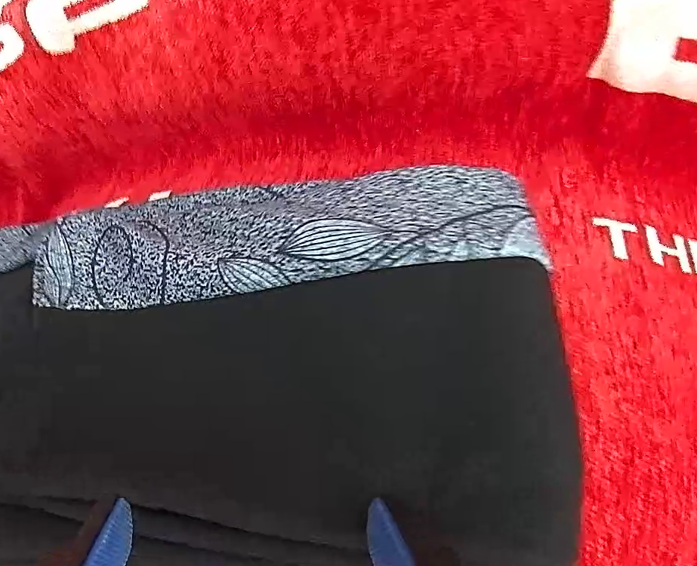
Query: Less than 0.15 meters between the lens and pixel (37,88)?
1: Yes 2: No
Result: 2
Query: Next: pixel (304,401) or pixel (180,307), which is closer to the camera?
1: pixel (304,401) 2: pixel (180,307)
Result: 1
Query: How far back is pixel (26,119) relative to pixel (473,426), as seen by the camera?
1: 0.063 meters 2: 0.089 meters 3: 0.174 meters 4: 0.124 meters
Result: 2
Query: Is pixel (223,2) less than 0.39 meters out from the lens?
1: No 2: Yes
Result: 2
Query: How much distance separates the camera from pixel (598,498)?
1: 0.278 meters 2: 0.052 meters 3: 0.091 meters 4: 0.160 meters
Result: 4
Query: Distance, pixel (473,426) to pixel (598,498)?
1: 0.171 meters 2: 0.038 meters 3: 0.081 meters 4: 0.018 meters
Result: 3
